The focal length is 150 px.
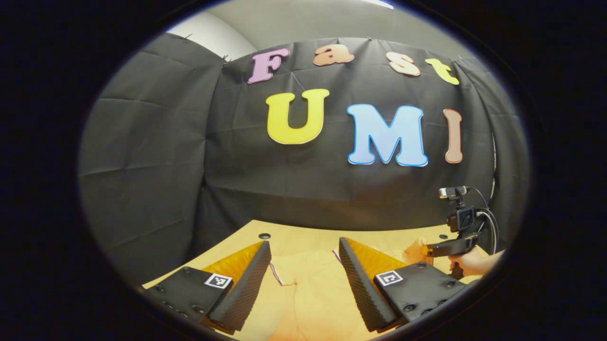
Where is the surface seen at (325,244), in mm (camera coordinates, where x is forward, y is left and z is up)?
(588, -91, -339)

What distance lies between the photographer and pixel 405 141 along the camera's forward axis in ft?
1.980

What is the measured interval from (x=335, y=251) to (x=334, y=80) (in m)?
1.000

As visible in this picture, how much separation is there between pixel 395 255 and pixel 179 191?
122.8cm

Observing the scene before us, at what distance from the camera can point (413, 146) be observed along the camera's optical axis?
23.33 inches

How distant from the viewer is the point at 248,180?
2.718 feet

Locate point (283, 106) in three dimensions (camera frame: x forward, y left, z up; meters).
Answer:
(0.783, 0.119, 0.448)

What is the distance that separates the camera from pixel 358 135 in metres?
0.676

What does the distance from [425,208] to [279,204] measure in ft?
2.657

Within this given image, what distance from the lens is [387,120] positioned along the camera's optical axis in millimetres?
633

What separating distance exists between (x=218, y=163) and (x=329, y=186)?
0.722m

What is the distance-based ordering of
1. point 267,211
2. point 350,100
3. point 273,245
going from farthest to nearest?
point 267,211 → point 350,100 → point 273,245

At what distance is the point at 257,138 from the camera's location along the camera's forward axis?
0.819m

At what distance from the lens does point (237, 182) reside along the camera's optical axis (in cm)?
84.8

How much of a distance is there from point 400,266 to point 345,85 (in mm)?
911

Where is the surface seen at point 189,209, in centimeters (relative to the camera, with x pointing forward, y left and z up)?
(79.8, 78.0, -26.1)

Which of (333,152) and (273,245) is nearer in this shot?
(273,245)

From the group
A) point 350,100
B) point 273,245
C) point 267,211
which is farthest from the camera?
point 267,211

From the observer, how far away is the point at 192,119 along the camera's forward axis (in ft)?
2.684

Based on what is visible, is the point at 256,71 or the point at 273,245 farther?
the point at 256,71

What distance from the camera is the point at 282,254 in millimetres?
508

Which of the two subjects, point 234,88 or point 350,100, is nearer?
point 350,100

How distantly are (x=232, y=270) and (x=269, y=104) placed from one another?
0.924m
